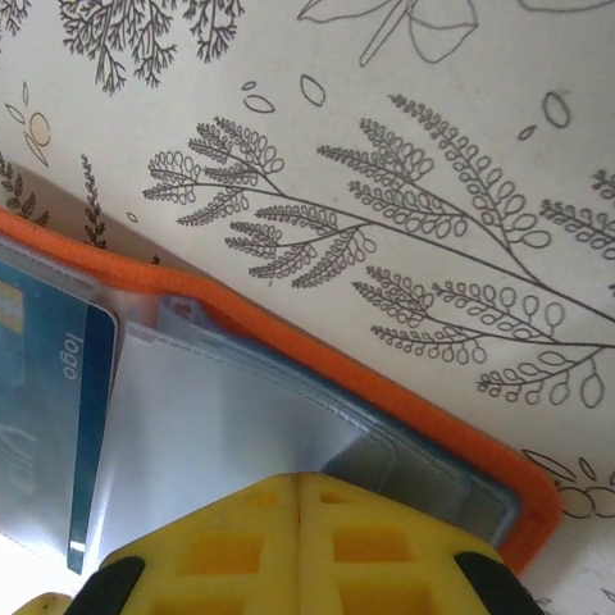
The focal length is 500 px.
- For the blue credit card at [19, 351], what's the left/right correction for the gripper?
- Left: 61 millimeters
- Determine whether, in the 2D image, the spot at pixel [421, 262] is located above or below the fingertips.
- Above
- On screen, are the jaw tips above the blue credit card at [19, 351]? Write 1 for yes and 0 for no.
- 0
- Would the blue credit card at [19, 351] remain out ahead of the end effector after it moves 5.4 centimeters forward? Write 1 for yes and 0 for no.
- 0
